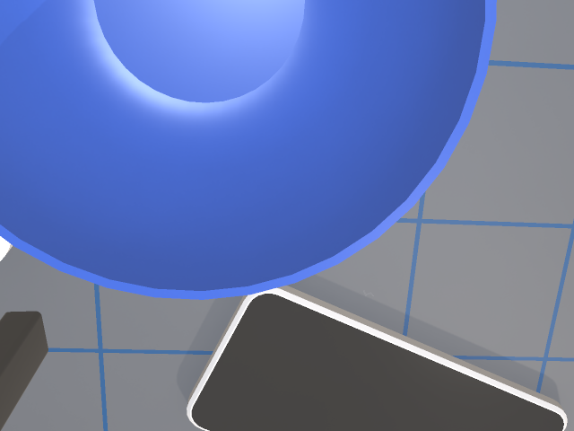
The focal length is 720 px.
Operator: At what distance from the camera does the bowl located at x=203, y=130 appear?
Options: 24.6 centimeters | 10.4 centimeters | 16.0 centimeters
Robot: 24.6 centimeters
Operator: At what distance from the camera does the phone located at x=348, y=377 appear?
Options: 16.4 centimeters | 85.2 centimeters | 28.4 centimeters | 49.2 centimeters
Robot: 28.4 centimeters
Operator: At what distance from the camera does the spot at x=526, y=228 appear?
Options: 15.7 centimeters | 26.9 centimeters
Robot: 26.9 centimeters
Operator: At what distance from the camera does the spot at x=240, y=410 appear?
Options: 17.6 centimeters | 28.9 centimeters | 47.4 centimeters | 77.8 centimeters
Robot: 28.9 centimeters
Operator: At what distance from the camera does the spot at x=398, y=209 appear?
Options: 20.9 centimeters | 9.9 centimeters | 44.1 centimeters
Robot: 20.9 centimeters
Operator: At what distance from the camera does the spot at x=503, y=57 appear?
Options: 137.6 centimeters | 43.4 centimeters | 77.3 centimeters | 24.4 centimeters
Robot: 24.4 centimeters
